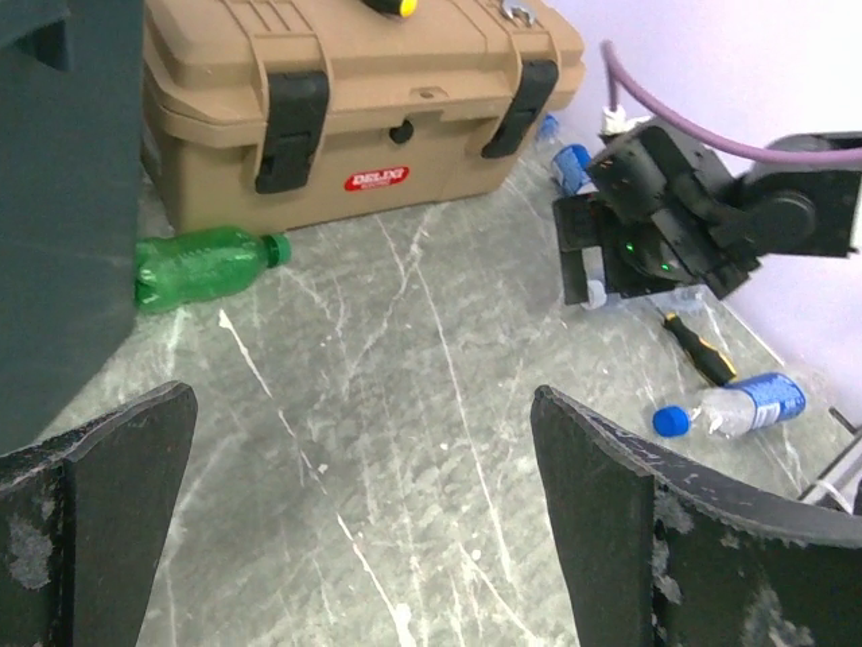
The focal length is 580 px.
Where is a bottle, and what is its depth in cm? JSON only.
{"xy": [202, 266], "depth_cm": 50.2}
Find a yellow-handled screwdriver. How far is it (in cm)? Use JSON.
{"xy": [713, 364], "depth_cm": 65.4}
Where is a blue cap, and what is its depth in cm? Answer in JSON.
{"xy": [670, 418], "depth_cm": 57.2}
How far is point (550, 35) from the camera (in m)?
0.570
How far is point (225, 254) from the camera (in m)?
0.517
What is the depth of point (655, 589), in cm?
8.2
